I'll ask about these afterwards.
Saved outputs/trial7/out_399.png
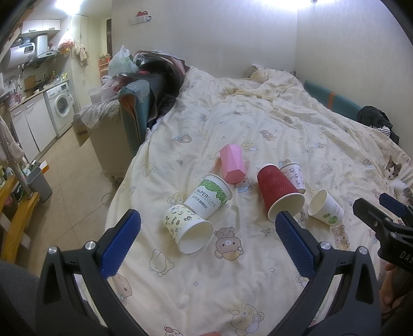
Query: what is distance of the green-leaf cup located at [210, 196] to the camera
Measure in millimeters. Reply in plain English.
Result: Around 292 millimeters.
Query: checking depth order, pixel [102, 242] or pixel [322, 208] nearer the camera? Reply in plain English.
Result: Pixel [102, 242] sits closer.
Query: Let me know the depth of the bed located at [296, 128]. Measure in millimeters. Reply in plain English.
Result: The depth is 647 millimeters.
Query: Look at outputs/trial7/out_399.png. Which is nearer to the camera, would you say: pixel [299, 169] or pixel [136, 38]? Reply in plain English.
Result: Pixel [299, 169] is nearer.
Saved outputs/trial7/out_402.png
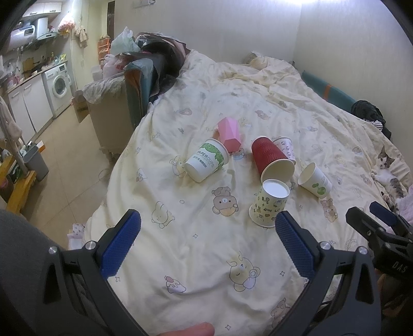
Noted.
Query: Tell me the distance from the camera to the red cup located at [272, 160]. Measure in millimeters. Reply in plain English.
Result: I'd say 317 millimeters.
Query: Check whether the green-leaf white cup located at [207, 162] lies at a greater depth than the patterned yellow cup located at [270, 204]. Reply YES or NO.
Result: YES
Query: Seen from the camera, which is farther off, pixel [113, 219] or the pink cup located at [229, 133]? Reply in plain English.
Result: It would be the pink cup located at [229, 133].
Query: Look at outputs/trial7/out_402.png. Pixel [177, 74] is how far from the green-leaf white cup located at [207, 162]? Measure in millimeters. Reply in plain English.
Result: Roughly 963 millimeters in a straight line.
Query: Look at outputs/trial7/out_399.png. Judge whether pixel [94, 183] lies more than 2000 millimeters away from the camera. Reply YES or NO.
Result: NO
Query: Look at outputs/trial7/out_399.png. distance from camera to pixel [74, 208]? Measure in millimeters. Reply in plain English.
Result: Estimated at 817 millimeters.
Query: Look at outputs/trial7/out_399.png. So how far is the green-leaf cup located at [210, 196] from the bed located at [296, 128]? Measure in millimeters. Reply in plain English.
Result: About 590 millimeters apart.
